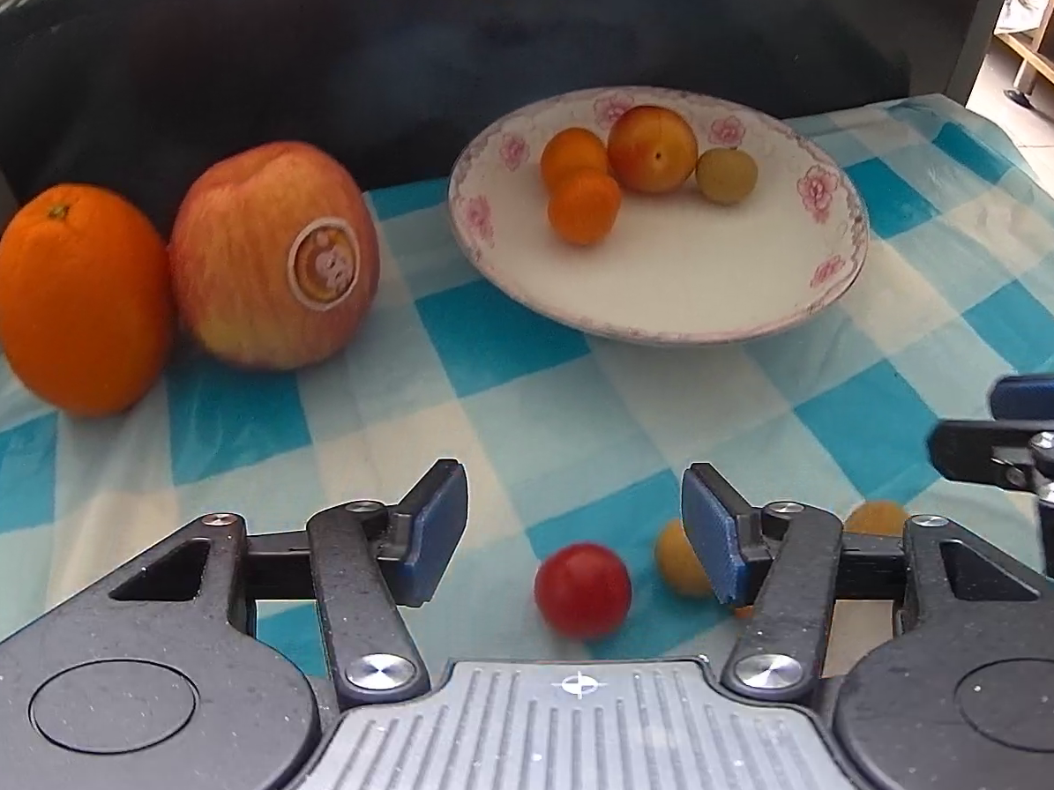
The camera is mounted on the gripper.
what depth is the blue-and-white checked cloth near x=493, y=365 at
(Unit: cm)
The blue-and-white checked cloth near x=493, y=365 has a depth from the camera of 24.9 centimeters.

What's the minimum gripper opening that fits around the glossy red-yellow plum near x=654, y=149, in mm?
For the glossy red-yellow plum near x=654, y=149, the width is 43 millimeters.

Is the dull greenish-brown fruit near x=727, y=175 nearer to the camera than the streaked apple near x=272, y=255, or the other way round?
Of the two, the streaked apple near x=272, y=255 and the dull greenish-brown fruit near x=727, y=175, the one nearest the camera is the streaked apple.

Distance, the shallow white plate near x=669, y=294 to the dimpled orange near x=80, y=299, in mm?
A string stretched from the shallow white plate near x=669, y=294 to the dimpled orange near x=80, y=299 would measure 224 millimeters.

